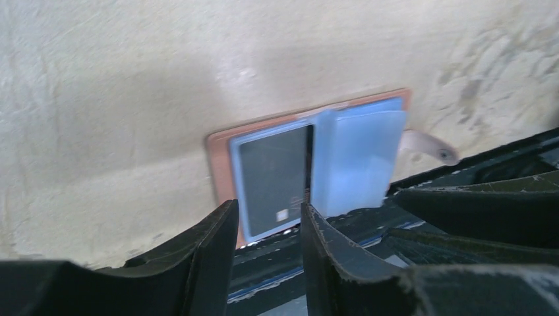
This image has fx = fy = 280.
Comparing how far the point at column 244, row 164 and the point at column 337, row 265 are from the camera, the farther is the point at column 244, row 164.
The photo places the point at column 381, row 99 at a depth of 212 mm.
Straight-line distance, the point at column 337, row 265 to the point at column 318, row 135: 137 mm.
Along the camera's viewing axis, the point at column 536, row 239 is 155 mm out.
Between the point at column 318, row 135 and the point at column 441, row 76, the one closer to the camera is the point at column 318, row 135.
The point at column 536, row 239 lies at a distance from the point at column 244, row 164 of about 172 mm.
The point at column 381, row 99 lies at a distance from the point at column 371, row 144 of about 37 mm.
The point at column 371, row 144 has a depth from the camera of 227 mm.
